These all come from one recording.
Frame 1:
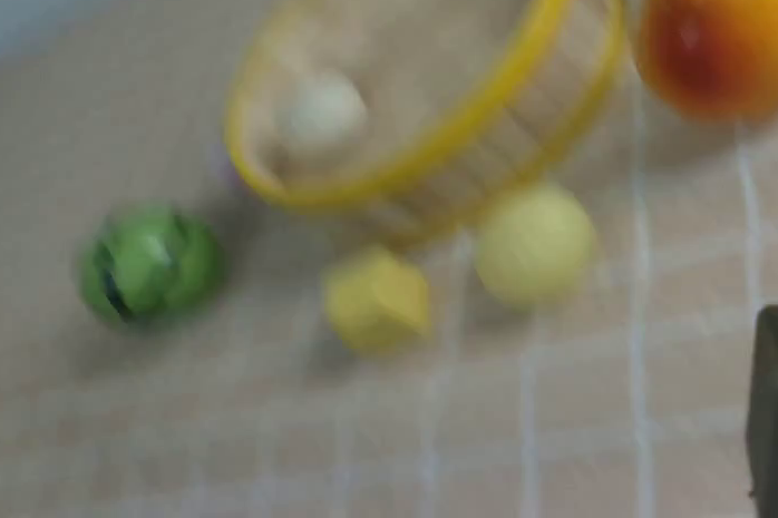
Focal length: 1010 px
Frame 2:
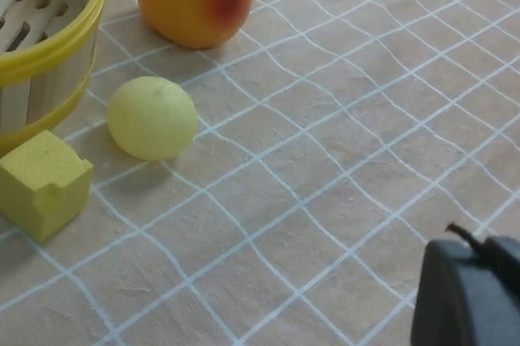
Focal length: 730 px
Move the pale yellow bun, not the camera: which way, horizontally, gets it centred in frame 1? left
